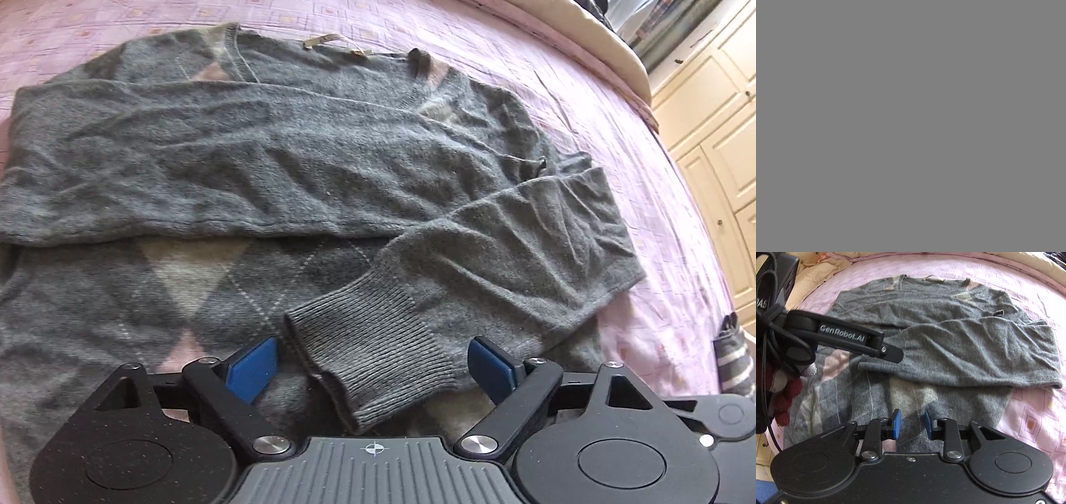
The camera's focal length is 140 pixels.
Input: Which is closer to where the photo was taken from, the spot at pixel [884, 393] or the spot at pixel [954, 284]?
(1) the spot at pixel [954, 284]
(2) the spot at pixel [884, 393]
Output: 2
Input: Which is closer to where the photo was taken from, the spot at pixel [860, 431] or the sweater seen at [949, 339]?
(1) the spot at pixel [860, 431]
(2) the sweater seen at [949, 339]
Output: 1
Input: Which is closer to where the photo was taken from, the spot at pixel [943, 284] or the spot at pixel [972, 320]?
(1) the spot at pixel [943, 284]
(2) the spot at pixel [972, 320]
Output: 2
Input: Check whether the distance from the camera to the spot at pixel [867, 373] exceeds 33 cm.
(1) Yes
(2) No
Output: 2
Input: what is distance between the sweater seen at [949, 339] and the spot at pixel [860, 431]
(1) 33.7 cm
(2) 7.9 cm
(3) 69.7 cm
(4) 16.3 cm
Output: 4
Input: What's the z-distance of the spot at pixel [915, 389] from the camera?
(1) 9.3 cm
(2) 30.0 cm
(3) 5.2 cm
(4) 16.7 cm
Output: 4
